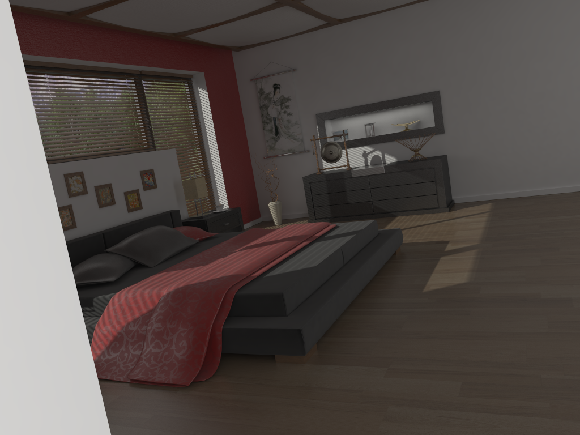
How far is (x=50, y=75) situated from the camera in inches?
176

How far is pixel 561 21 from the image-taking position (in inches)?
210

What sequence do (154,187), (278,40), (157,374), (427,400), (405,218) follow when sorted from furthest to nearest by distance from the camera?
(278,40), (405,218), (154,187), (157,374), (427,400)

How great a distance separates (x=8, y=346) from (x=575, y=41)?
20.7 feet

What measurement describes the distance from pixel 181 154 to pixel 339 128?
7.13ft

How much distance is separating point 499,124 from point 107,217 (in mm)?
4380

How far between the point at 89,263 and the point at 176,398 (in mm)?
1608

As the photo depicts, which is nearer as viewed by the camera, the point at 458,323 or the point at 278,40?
the point at 458,323

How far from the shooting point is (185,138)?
627 centimetres

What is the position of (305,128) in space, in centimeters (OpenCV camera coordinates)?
(20, -120, 678)

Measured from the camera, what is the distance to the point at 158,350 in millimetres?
2610

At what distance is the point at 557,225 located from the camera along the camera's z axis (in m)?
4.24

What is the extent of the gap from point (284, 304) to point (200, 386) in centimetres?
56

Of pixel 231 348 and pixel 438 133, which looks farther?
pixel 438 133

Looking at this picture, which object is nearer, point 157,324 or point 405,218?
point 157,324

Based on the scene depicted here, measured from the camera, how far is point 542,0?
5.36 metres

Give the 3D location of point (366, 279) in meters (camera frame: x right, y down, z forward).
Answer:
(0.50, 0.41, 3.30)

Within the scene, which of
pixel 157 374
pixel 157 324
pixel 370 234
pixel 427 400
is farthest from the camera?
pixel 370 234

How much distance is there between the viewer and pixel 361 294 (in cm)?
330

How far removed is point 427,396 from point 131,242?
2.67m

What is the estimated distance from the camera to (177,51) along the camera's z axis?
19.3 ft

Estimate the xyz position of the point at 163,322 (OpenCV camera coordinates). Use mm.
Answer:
(-674, 560, 2676)

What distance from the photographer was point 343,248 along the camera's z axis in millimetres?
3419
